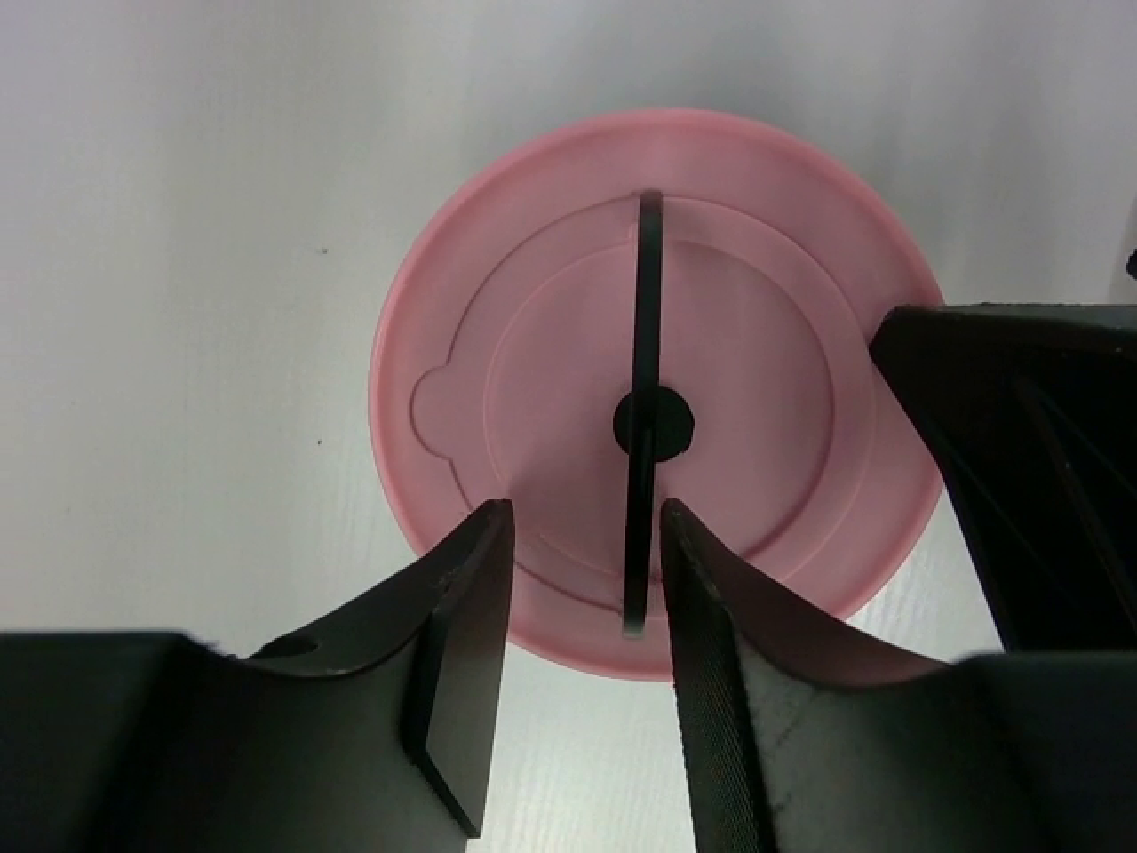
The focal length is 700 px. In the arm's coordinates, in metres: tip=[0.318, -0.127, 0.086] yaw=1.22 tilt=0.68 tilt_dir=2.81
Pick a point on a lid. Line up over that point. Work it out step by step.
Lid: at (533, 356)
Where the gripper would land: (582, 514)
Gap right in the picture ≈ -0.010 m
Gap up in the picture ≈ 0.034 m
Picture right, in the arm's axes = (cos(yaw), sin(yaw)) = (cos(1.22), sin(1.22)) = (0.344, 0.939)
Picture up, in the arm's axes = (-sin(yaw), cos(yaw)) = (-0.939, 0.344)
Move = gap right * picture right + gap up * picture up = -0.010 * (0.344, 0.939) + 0.034 * (-0.939, 0.344) = (-0.035, 0.002) m
Goal = tip + move = (0.318, -0.127) + (-0.035, 0.002) = (0.283, -0.125) m
Length of the move = sqrt((-0.035)^2 + 0.002^2) = 0.035 m
Lined up before the move (within 0.02 m)? 0.035 >= 0.02, so no
